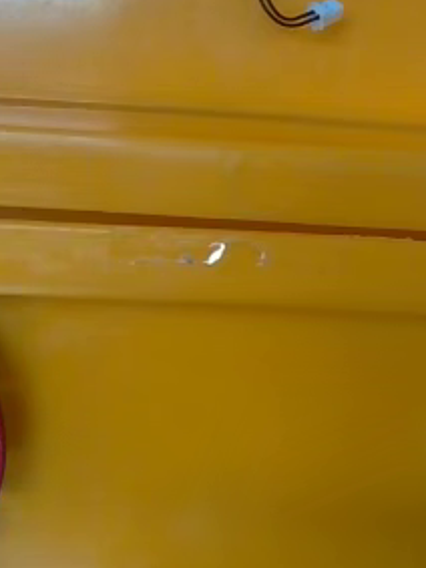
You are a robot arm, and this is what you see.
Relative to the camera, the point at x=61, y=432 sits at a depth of 233 millimeters.
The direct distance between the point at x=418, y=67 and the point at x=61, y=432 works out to 143 millimeters.
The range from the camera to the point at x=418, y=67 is 214 millimeters.
